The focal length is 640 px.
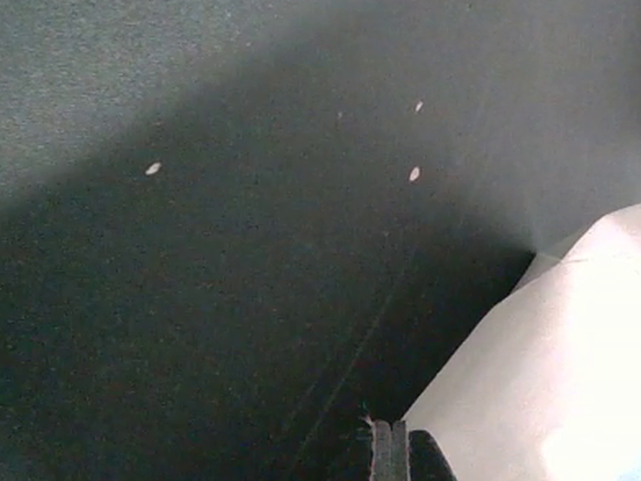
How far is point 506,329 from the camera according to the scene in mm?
195

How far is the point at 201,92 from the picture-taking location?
107 mm

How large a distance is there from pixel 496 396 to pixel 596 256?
0.06m

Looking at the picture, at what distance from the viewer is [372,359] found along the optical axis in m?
0.17

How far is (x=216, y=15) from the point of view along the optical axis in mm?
106

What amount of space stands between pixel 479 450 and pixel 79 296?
0.356ft

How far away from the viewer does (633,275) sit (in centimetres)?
18.9

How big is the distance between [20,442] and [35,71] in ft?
0.17

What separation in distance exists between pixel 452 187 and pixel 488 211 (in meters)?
0.03

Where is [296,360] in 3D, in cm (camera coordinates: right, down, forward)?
(-0.5, 2.7, 14.4)

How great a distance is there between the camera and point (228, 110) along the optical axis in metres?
0.11

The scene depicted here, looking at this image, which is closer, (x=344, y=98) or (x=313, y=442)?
(x=344, y=98)

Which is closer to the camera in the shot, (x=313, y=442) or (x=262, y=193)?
(x=262, y=193)

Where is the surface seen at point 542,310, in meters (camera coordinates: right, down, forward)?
(0.068, 0.021, 0.191)

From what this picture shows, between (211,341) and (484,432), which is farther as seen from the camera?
(484,432)

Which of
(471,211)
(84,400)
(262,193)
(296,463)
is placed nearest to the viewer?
(84,400)

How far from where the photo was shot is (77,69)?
90 mm

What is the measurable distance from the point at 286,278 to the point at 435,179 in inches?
2.37

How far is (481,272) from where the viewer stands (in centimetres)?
21.3

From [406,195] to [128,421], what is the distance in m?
0.09

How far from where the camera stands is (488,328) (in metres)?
0.20

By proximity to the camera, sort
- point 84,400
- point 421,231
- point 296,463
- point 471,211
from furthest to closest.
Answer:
point 471,211
point 421,231
point 296,463
point 84,400

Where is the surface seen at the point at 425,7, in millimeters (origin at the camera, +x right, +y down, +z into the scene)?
(25, -56, 152)
